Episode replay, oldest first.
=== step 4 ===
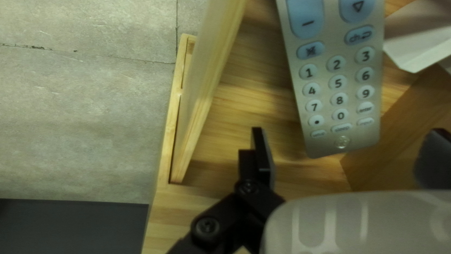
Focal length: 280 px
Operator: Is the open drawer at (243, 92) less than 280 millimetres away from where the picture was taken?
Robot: Yes
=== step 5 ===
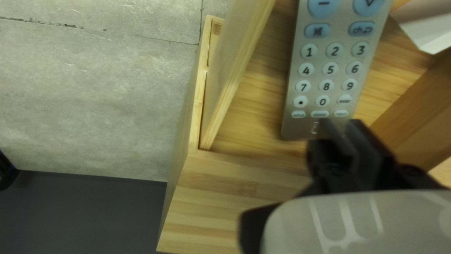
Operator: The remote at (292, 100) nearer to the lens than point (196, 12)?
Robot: Yes
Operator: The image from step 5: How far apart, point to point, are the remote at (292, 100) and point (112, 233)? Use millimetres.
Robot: 435
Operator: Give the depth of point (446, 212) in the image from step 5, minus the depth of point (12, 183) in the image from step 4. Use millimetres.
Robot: -363
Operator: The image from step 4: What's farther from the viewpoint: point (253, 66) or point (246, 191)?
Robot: point (253, 66)
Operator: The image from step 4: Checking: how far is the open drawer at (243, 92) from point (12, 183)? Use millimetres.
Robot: 443
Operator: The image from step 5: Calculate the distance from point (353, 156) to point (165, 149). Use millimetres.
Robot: 352
